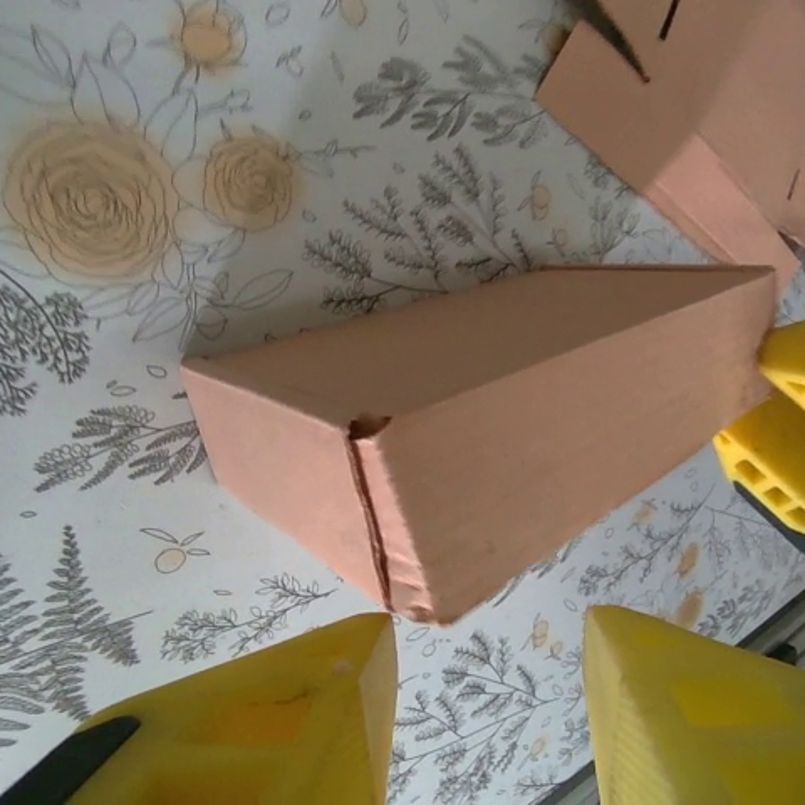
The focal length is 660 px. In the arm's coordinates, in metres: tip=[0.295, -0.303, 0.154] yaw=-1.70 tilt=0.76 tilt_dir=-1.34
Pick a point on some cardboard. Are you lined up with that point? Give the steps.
Cardboard: at (433, 443)
Going straight down, the gripper lands at: (328, 543)
Error right in the image ~ 0.013 m
Error up in the image ~ 0.021 m
Image right, in the arm's axes = (cos(yaw), sin(yaw)) = (cos(-1.70), sin(-1.70)) = (-0.129, -0.992)
Image up, in the arm's axes = (-sin(yaw), cos(yaw)) = (0.992, -0.129)
Move = error right * image right + error up * image up = 0.013 * (-0.129, -0.992) + 0.021 * (0.992, -0.129) = (0.019, -0.016) m
New position = tip + move = (0.295, -0.303) + (0.019, -0.016) = (0.314, -0.319) m
Distance to move = sqrt(0.019**2 + (-0.016)**2) = 0.025 m
Lined up (within 0.02 m)? 0.025 >= 0.02, so no
